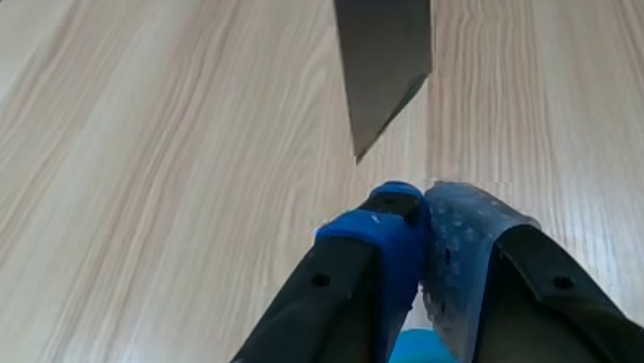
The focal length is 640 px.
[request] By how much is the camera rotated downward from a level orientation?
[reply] 45°
